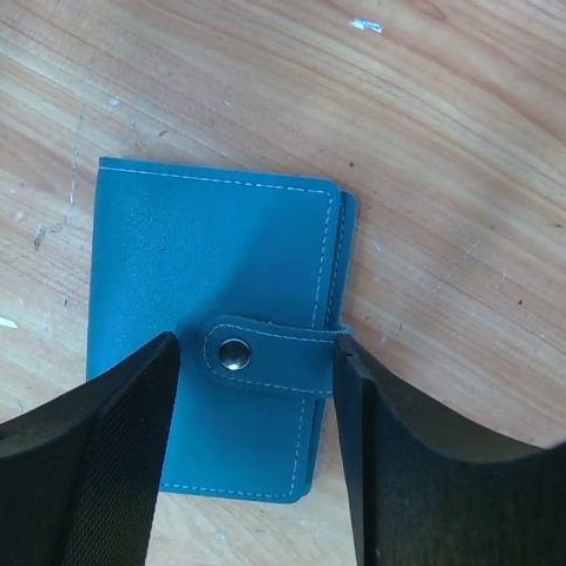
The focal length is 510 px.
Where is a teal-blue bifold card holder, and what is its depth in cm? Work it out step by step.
Pixel: (223, 244)
Endpoints: (197, 493), (229, 170)
Span in pixels = √((229 − 197)² + (493 − 170)²) = 325 px
Actual span ≈ 10.3 cm
Distance = focal length × actual span / span in pixels = 510 × 10.3 / 325 = 16.2 cm
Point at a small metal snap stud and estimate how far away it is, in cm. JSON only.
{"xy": [234, 350], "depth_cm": 15.0}
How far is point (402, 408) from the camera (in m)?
0.089
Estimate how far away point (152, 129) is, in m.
0.160
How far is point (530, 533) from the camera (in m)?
0.041
